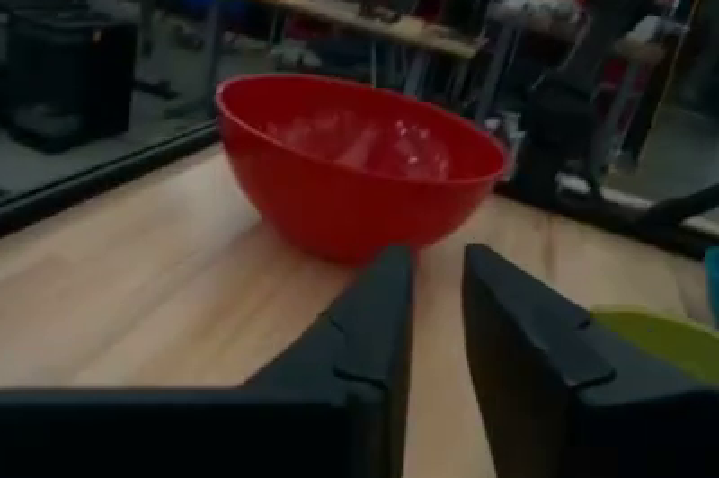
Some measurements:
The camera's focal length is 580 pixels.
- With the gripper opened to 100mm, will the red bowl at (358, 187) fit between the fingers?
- no
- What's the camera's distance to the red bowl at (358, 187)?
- 40.7cm
